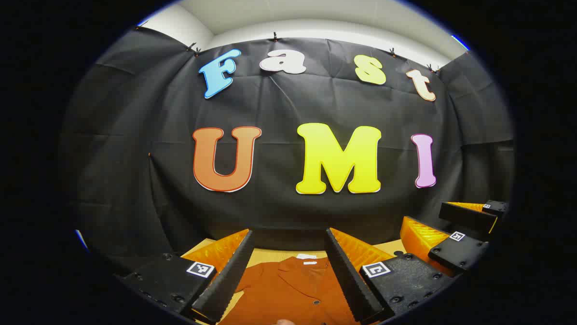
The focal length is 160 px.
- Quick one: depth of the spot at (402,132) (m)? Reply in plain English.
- The z-distance from the camera to the spot at (402,132) is 0.552 m.
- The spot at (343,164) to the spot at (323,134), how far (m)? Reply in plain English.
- A straight line from the spot at (343,164) to the spot at (323,134) would be 0.145 m long.
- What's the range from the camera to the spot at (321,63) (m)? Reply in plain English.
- The camera is separated from the spot at (321,63) by 0.607 m.
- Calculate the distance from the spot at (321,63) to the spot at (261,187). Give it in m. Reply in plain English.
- Between the spot at (321,63) and the spot at (261,187), the distance is 0.710 m.
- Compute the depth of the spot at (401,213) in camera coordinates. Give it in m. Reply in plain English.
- In camera coordinates, the spot at (401,213) has a depth of 0.542 m.
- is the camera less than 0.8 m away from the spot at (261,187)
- Yep.
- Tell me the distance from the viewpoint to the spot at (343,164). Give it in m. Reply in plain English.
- Measured from the camera, the spot at (343,164) is 0.538 m away.
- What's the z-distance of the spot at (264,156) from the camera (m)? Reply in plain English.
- The distance from the camera to the spot at (264,156) is 0.572 m.
